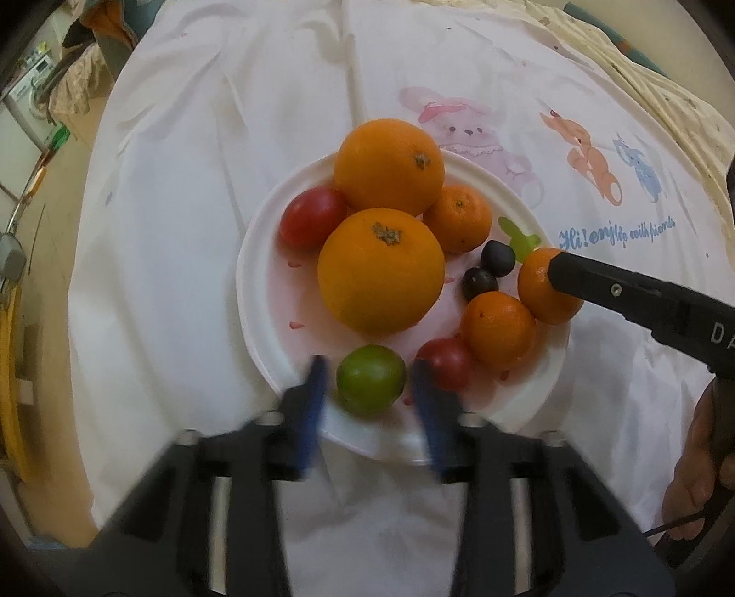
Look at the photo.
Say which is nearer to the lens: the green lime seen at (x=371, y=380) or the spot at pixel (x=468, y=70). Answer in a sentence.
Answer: The green lime seen at (x=371, y=380) and the spot at pixel (x=468, y=70) differ in depth, and the closer of them is the green lime seen at (x=371, y=380).
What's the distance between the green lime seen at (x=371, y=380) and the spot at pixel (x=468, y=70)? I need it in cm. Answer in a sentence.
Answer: A string stretched from the green lime seen at (x=371, y=380) to the spot at pixel (x=468, y=70) would measure 35 centimetres.
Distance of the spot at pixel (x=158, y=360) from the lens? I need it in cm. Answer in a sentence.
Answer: The depth of the spot at pixel (x=158, y=360) is 11 centimetres.
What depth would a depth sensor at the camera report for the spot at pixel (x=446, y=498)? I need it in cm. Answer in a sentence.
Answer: By my estimate, the spot at pixel (x=446, y=498) is 12 centimetres from the camera.
